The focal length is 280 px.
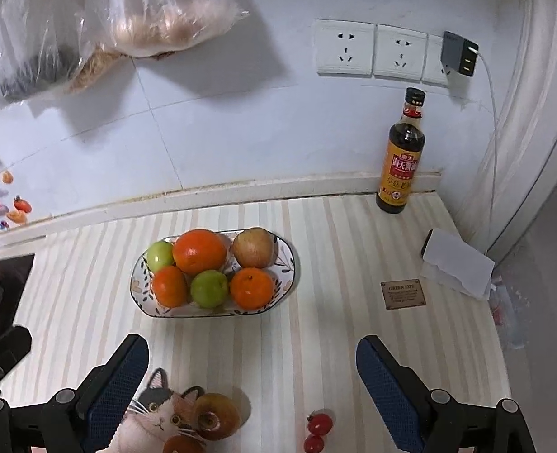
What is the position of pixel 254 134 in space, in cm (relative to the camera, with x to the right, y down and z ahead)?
(-3.7, -15.2, 44.6)

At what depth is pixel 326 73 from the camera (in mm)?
367

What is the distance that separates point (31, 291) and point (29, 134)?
1.134 feet

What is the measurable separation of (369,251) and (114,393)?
0.441 metres

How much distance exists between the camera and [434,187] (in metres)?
0.541

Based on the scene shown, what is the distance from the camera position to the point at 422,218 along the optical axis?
1.635 feet

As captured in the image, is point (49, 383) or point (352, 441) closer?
point (352, 441)

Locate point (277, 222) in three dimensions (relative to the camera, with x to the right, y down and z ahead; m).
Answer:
(-0.002, -0.007, 0.508)

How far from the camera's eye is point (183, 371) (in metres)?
0.341

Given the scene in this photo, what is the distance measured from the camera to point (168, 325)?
0.388 metres

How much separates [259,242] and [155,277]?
0.160 m

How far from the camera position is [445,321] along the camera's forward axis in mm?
366

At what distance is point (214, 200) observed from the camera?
1.754 ft

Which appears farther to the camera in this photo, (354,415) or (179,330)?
(179,330)

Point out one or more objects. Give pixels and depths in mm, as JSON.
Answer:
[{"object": "dark sauce bottle", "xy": [401, 157], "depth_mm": 412}, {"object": "small brown card", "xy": [403, 295], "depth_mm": 401}]

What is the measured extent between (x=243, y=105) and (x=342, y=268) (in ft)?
0.976

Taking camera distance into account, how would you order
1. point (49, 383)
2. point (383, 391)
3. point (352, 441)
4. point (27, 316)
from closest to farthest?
point (383, 391)
point (352, 441)
point (49, 383)
point (27, 316)

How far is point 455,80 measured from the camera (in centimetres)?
35.6
